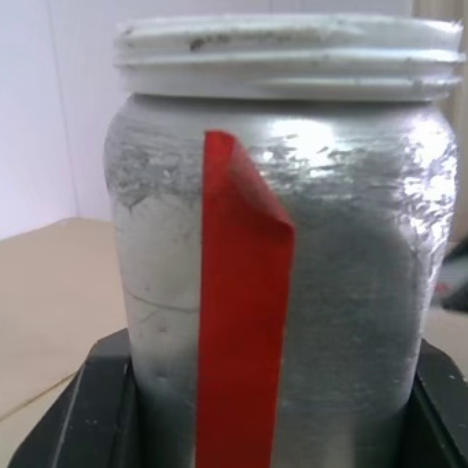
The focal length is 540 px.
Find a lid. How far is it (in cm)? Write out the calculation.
Location: (250, 56)
Opposite edges: (115, 57), (463, 57)
Apparent size = 463 − 115 = 348 px
Real size ≈ 3.9 cm
Depth = focal length × real size ÷ apparent size = 540 × 3.9 ÷ 348 = 6.1 cm
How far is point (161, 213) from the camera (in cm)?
6.1
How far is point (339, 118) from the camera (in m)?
0.06
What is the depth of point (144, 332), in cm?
6.8
